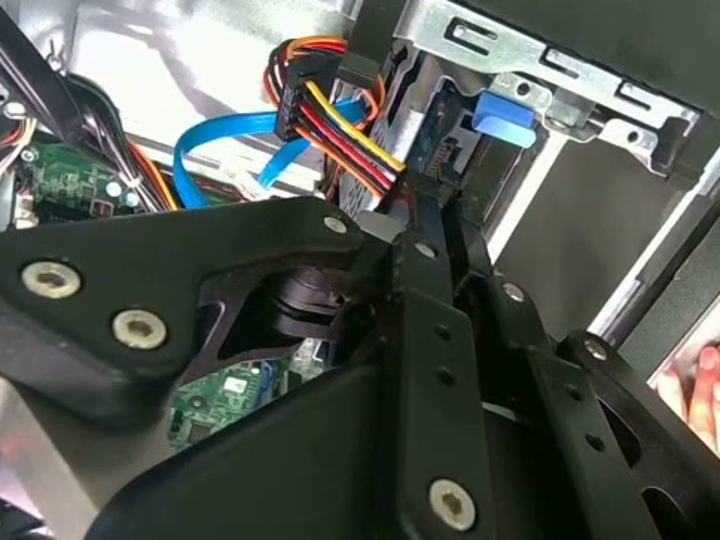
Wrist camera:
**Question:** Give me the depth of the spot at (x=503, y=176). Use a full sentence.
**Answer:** The camera sees the spot at (x=503, y=176) at a depth of 0.171 m.

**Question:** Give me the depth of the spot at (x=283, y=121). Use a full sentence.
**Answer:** The camera sees the spot at (x=283, y=121) at a depth of 0.164 m.

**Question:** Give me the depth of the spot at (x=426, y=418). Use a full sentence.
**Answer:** The camera sees the spot at (x=426, y=418) at a depth of 0.076 m.

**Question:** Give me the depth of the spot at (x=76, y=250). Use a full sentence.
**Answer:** The camera sees the spot at (x=76, y=250) at a depth of 0.079 m.

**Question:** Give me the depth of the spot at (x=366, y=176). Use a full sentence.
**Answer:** The camera sees the spot at (x=366, y=176) at a depth of 0.164 m.

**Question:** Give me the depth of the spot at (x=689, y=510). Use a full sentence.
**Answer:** The camera sees the spot at (x=689, y=510) at a depth of 0.095 m.

